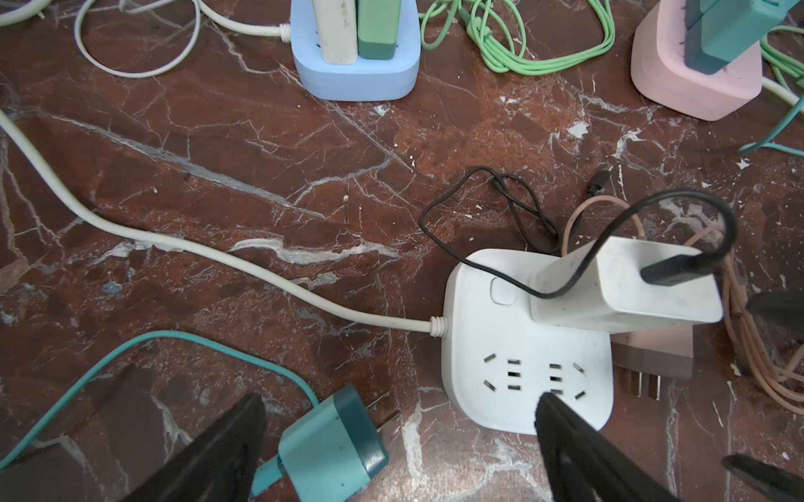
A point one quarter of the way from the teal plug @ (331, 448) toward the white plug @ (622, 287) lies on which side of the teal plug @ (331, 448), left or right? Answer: right
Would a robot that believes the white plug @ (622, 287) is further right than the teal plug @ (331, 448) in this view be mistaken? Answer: no
